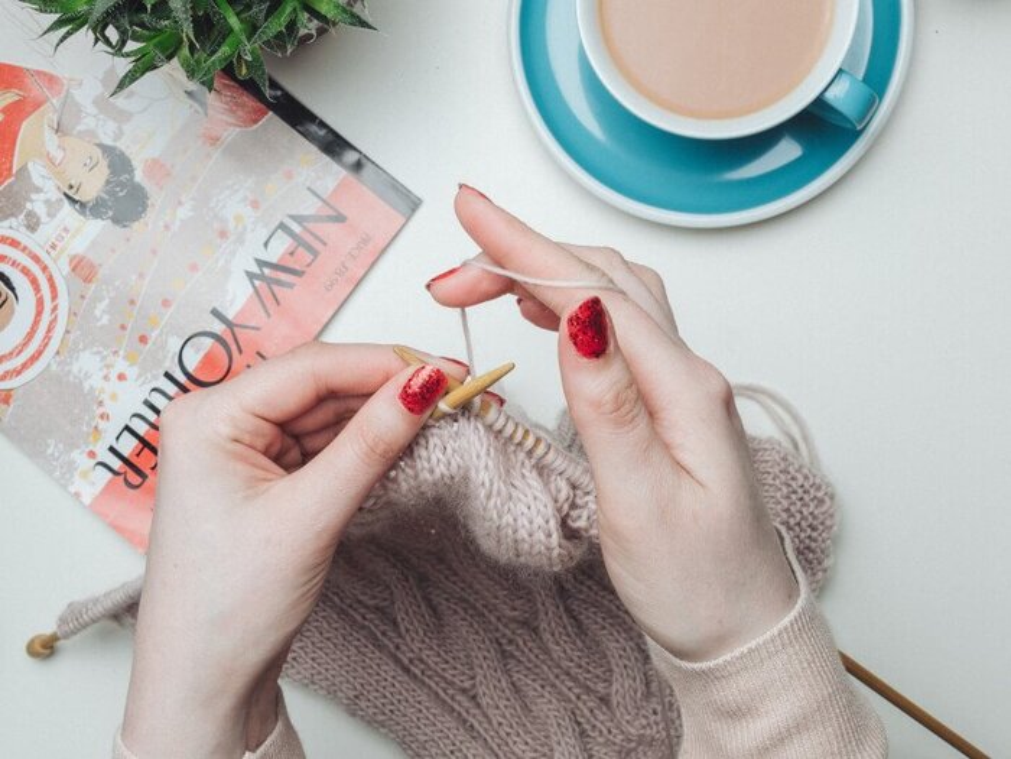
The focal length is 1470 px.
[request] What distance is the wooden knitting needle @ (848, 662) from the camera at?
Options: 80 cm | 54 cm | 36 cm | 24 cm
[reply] 54 cm
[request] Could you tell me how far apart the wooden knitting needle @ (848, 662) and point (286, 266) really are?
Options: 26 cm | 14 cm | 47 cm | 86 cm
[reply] 26 cm
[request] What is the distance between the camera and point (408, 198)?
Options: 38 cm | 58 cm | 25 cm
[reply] 58 cm
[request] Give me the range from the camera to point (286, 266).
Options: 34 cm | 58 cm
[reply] 58 cm
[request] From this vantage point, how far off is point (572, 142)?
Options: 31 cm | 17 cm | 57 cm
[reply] 57 cm
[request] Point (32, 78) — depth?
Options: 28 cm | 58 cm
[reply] 58 cm
